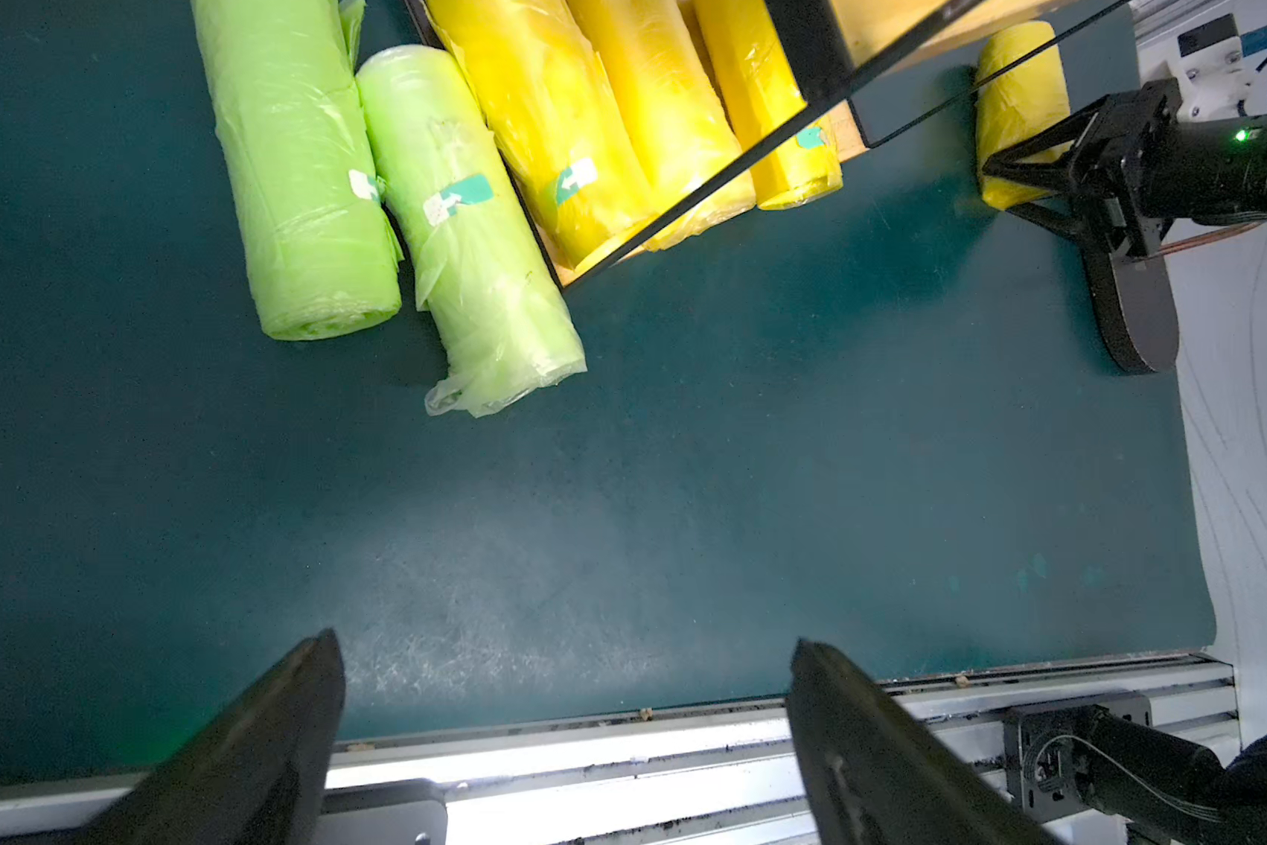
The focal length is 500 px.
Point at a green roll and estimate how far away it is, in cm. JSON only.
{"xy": [488, 292], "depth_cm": 19.8}
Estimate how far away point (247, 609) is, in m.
0.20
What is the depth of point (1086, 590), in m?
0.42
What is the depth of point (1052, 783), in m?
0.36
